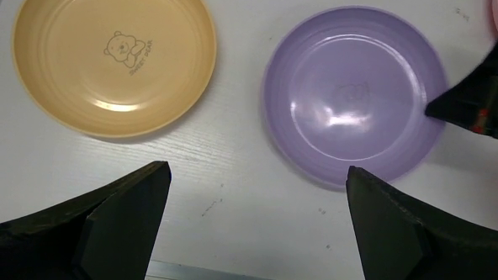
the yellow-orange plate seen at (x=114, y=41) horizontal side vs hand	Left.
the purple plate seen at (x=352, y=79) along-axis offset from the gripper tips	0.226 metres.
the purple plate seen at (x=352, y=79) offset left or right of the jaws	Right 0.105 metres.
approach-axis distance from the fingertips to the yellow-orange plate seen at (x=114, y=41)	0.223 metres.
